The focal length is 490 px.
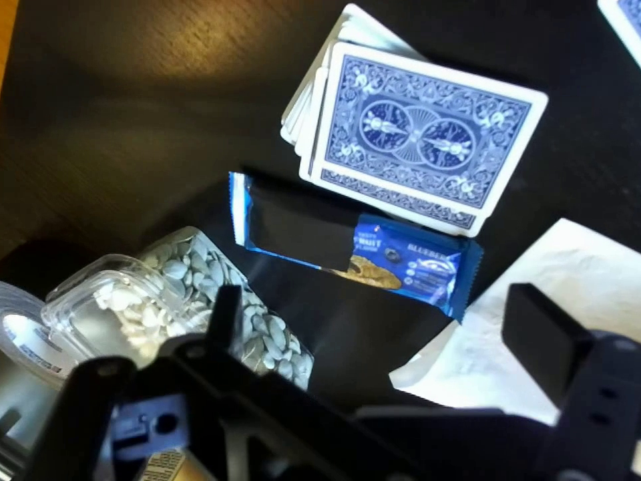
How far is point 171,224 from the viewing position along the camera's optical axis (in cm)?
33.1

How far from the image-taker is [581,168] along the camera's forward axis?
0.217 m

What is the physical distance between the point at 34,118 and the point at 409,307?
27.1cm

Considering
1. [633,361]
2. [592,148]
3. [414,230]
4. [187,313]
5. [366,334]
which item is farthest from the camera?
[366,334]

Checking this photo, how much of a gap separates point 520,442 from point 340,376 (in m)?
0.289

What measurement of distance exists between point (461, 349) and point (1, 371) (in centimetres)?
64.3

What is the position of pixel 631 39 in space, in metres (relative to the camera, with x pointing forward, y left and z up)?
(0.184, -0.111, 0.072)

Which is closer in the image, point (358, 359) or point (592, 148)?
point (592, 148)

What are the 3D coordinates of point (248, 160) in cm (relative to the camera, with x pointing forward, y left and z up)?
(27.4, 4.1, 4.5)

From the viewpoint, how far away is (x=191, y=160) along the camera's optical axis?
28.8 cm

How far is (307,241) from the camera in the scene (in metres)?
0.280

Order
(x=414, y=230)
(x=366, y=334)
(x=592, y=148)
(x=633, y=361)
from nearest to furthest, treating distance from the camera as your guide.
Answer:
(x=633, y=361) → (x=592, y=148) → (x=414, y=230) → (x=366, y=334)

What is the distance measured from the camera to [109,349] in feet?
1.072

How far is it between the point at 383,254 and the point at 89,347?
21.6 cm

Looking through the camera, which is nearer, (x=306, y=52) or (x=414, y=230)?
(x=306, y=52)

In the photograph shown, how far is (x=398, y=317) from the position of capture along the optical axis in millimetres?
311

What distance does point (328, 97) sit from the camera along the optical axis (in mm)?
227

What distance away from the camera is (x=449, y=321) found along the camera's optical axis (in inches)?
11.76

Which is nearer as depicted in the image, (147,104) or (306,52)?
(306,52)

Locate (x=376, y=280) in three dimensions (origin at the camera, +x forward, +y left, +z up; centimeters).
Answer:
(27.9, -3.1, -2.2)

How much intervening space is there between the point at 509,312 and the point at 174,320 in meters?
0.196

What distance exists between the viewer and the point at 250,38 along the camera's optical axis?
0.229m

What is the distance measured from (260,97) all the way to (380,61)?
0.067 m
